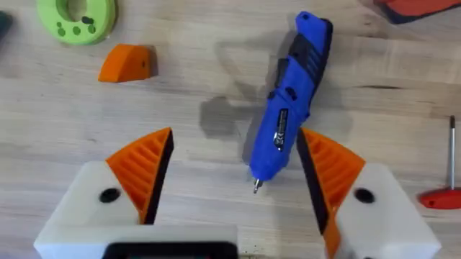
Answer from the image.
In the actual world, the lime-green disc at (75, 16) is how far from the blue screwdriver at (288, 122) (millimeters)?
The blue screwdriver at (288, 122) lies at a distance from the lime-green disc at (75, 16) of about 292 mm.
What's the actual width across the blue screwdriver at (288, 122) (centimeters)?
The true width of the blue screwdriver at (288, 122) is 5.3 cm.
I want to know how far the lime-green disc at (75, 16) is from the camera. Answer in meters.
Looking through the camera, the lime-green disc at (75, 16) is about 0.327 m away.
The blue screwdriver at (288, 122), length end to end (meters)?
Physically, the blue screwdriver at (288, 122) is about 0.199 m in length.
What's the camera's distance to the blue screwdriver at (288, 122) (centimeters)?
Looking through the camera, the blue screwdriver at (288, 122) is about 30.5 cm away.
